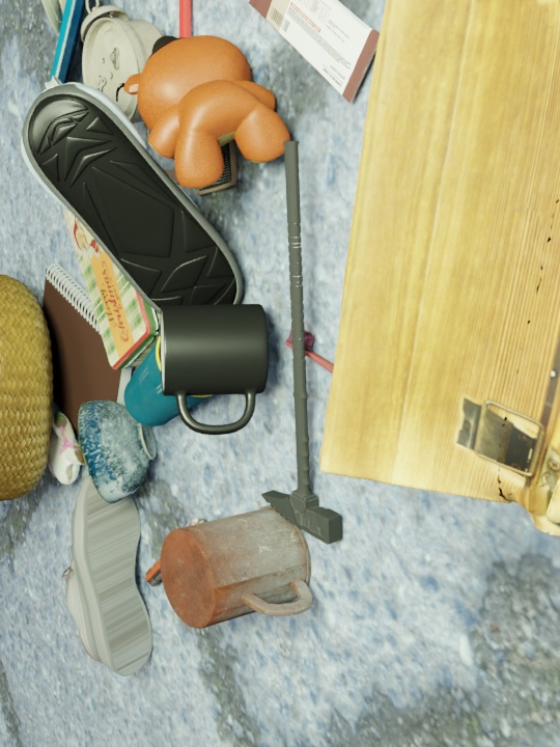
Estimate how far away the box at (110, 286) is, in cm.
99.9
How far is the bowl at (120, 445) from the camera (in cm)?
102.6
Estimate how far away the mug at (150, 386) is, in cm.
93.0
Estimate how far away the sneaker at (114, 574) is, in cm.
109.8
